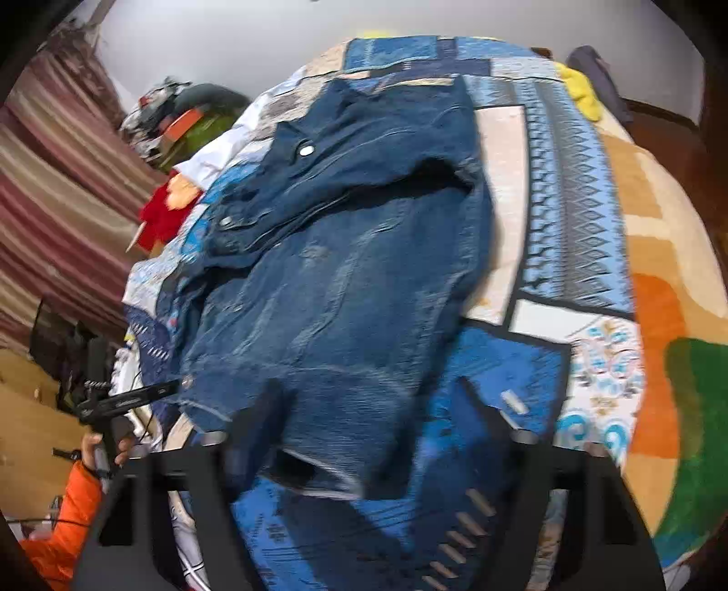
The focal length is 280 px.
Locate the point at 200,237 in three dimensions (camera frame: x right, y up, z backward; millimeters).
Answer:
(-302, 126, -436)

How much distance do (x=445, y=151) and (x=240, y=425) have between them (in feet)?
0.770

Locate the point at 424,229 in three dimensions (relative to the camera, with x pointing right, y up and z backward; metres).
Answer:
(0.044, 0.058, -0.204)

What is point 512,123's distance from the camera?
0.237 metres

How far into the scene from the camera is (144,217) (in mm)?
584

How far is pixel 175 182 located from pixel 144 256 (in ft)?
1.972

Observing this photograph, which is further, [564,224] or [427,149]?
[427,149]

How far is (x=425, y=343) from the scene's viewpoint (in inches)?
5.14

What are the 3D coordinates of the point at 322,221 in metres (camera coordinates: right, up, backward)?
(-0.046, 0.090, -0.285)

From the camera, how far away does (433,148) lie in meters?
0.214

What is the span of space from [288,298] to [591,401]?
0.227 metres

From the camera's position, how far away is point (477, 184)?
0.189 meters

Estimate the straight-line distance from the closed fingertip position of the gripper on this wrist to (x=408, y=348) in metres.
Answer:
0.025

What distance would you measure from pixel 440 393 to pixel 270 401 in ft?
0.250

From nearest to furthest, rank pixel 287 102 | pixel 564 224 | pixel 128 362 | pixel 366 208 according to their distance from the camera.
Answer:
pixel 564 224 → pixel 366 208 → pixel 287 102 → pixel 128 362

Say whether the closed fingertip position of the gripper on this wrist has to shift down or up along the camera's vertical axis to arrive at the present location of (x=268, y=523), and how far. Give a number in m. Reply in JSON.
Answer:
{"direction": "down", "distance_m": 0.075}

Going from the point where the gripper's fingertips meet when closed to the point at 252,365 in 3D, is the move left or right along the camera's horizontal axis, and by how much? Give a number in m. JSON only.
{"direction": "left", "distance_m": 0.071}

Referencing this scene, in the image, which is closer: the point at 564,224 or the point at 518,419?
the point at 518,419

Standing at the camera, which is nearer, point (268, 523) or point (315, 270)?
point (268, 523)

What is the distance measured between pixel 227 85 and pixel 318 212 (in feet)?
5.801

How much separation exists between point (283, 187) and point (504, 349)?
1.340 feet

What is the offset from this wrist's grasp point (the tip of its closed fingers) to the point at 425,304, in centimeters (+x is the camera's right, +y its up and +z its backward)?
(3.1, 3.7, -2.3)

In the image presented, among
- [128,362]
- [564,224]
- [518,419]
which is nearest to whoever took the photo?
[518,419]

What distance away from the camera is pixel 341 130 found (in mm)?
347

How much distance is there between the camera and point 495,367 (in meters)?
0.126

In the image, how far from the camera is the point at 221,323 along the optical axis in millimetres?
263

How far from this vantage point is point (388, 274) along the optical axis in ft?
0.639
